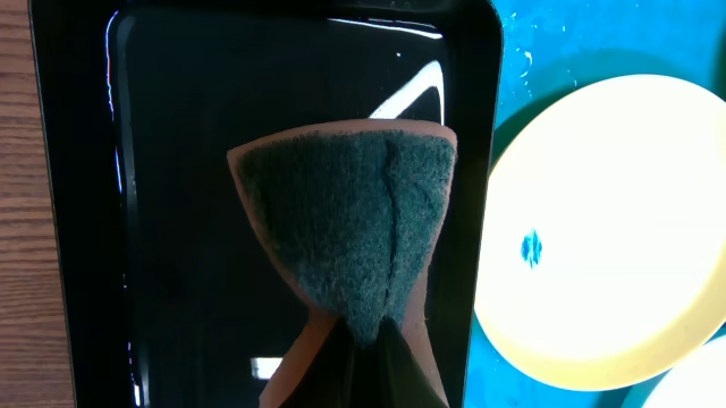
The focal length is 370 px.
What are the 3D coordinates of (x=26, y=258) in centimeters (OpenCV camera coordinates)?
(-17.6, 2.8, 19.0)

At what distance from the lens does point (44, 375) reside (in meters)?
0.203

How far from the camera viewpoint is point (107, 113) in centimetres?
17.8

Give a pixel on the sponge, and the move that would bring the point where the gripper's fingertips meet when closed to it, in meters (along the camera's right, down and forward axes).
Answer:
(345, 215), offset (-0.004, -0.031, -0.005)

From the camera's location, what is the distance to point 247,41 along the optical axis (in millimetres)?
181

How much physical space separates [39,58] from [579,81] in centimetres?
25.7

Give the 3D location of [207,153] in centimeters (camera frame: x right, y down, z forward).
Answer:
(-8.1, -2.7, 19.0)

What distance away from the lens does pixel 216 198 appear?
19.5 cm

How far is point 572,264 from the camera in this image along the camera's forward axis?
22.6 centimetres

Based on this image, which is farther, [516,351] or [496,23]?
[516,351]

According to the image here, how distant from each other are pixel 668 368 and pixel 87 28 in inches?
14.47

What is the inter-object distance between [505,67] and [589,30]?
0.053 meters

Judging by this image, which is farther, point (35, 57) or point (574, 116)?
point (574, 116)

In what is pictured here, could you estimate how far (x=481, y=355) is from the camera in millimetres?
235

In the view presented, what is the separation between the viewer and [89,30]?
16.3 cm

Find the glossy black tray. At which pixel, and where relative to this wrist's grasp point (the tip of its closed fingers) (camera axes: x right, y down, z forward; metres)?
[170, 170], offset (-0.099, -0.052, 0.094)

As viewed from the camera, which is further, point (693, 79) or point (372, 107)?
point (693, 79)

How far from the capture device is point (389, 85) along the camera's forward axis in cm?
19.3

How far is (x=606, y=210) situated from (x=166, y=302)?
0.261m
